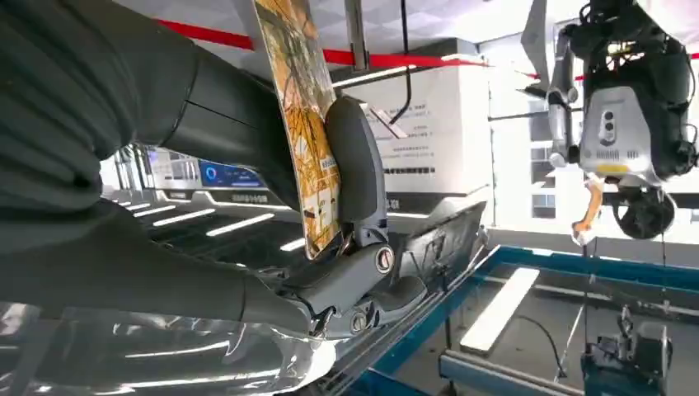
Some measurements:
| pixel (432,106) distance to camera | 490 cm. |
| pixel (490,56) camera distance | 517 cm. |
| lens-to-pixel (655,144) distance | 127 cm. |
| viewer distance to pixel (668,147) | 126 cm. |
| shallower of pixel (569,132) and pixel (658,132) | Pixel (658,132). |
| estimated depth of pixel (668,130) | 125 cm. |
